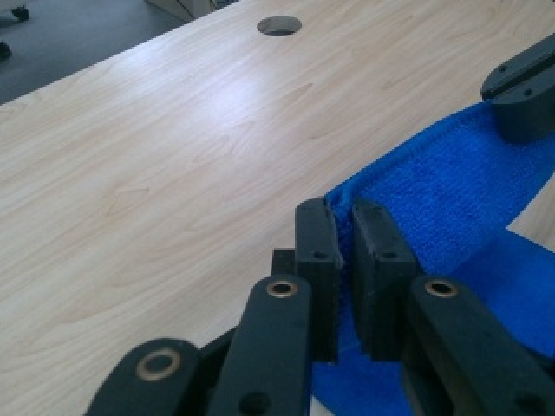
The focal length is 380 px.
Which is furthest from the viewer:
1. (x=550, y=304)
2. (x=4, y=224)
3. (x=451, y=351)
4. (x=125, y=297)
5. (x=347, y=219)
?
(x=4, y=224)

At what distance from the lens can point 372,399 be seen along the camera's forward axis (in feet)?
0.554

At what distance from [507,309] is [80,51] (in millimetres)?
1818

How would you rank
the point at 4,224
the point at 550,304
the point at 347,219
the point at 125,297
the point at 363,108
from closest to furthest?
the point at 347,219, the point at 550,304, the point at 125,297, the point at 4,224, the point at 363,108

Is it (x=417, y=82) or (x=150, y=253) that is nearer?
(x=150, y=253)

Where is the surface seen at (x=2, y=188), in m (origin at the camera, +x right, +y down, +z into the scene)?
(-0.196, -0.014, 0.279)

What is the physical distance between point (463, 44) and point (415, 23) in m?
0.061

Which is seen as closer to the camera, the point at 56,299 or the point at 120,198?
the point at 56,299

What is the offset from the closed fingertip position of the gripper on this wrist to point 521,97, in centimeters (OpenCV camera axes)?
(6.9, -4.6, 1.3)

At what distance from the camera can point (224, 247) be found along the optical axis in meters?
0.233

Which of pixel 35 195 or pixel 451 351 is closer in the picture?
pixel 451 351

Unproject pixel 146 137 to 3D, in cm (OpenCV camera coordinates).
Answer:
(-10.3, -5.6, 30.5)

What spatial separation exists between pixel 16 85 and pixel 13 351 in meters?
1.583

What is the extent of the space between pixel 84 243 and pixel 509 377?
0.814 feet

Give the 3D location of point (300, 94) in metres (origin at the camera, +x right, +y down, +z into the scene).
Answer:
(0.021, -0.100, 0.329)

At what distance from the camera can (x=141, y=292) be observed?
21.8 cm

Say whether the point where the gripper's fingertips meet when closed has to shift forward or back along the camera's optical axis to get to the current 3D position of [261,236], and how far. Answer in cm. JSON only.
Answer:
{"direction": "forward", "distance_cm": 12.3}

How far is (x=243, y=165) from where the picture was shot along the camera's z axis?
27.7 cm

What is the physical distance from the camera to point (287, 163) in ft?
0.904

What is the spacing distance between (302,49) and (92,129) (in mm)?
210

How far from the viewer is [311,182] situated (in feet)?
0.860

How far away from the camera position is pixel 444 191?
116mm

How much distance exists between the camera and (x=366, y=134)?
0.951 ft

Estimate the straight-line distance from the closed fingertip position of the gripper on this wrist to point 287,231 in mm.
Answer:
125

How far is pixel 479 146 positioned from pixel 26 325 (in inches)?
9.35

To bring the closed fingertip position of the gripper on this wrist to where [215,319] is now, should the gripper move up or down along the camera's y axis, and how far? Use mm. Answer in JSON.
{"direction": "down", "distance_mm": 53}

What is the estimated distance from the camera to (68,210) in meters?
0.261
